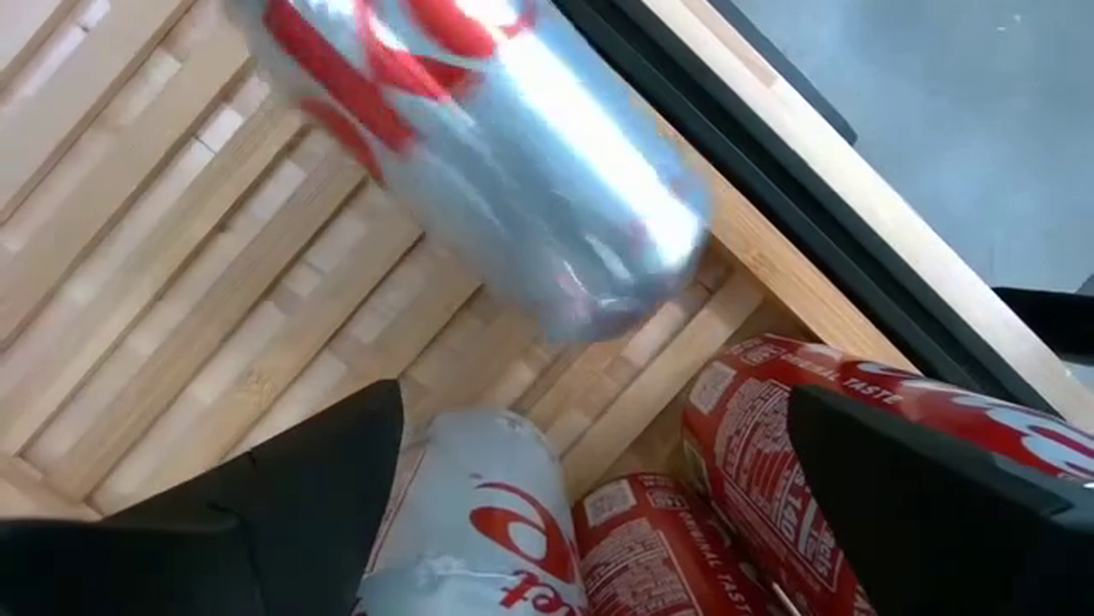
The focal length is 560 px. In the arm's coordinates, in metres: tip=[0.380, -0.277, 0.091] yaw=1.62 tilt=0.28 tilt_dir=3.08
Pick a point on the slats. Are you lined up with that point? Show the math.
Slats: pixel (204, 293)
Going straight down, the gripper lands at: (579, 338)
Error right in the image: about -0.130 m
Error up in the image: about 0.016 m
Image right, in the arm's axes = (cos(yaw), sin(yaw)) = (cos(1.62), sin(1.62)) = (-0.049, 0.999)
Image up, in the arm's axes = (-sin(yaw), cos(yaw)) = (-0.999, -0.049)
Move = error right * image right + error up * image up = -0.130 * (-0.049, 0.999) + 0.016 * (-0.999, -0.049) = (-0.010, -0.131) m
Target = tip + move = (0.380, -0.277) + (-0.010, -0.131) = (0.370, -0.408) m
Distance to move = sqrt((-0.010)^2 + (-0.131)^2) = 0.131 m
Lined up (within 0.02 m)? 0.131 >= 0.02, so no
